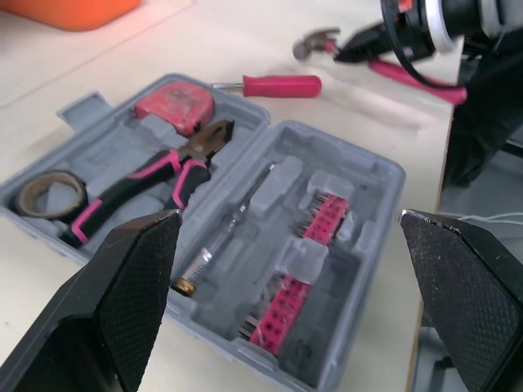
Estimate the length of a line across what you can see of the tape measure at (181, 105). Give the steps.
Physical span ≈ 6.1 cm
Edges: (150, 94), (210, 117)
Span in pixels = √((210 − 150)² + (117 − 94)²) = 64 px
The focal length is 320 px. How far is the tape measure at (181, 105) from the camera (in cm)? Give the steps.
Depth = focal length × physical span / span in pixels = 320 × 6.1 / 64 = 30.5 cm
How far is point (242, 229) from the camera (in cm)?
22.7
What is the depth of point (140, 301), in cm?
7.0
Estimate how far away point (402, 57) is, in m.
0.281
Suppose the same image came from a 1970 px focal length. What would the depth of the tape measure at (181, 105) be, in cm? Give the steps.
Depth = focal length × physical span / span in pixels = 1970 × 6.1 / 64 = 187.8 cm
